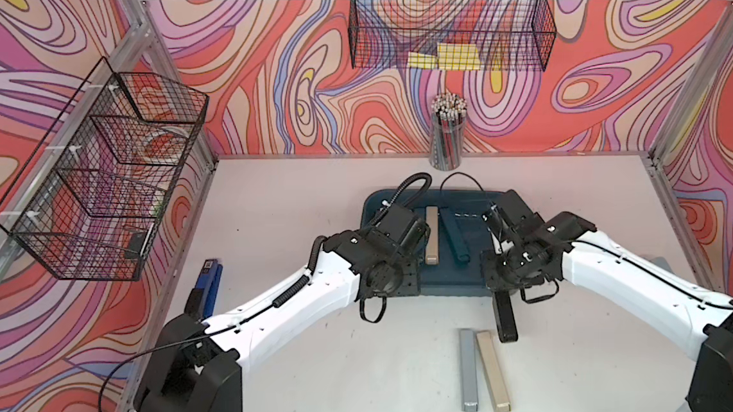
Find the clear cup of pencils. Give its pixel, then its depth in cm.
(448, 128), 109.3 cm
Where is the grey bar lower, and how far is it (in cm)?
(468, 339), 87.8 cm
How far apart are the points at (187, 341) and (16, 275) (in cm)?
41.5
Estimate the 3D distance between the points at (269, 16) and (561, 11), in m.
0.606
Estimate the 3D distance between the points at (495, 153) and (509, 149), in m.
0.038
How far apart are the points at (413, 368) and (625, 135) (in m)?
0.821
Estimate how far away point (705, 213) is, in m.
1.079
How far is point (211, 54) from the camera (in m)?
1.034
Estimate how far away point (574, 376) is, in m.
0.873
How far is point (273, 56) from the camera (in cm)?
104.5
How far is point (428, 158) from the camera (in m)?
1.201
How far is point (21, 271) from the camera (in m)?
0.671
